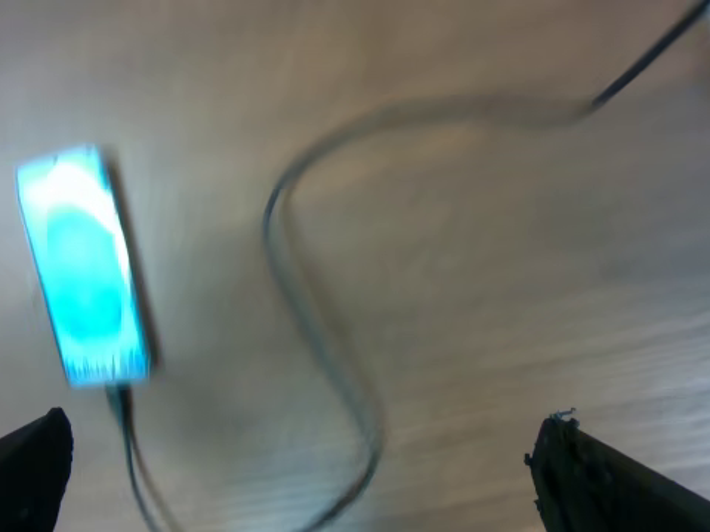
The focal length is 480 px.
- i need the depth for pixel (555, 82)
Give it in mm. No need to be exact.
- roughly 251 mm
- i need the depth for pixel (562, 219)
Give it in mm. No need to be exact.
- roughly 261 mm
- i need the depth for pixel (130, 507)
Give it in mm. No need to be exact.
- roughly 324 mm
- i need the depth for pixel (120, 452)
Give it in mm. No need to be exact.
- roughly 318 mm
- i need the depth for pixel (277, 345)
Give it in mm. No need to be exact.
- roughly 291 mm
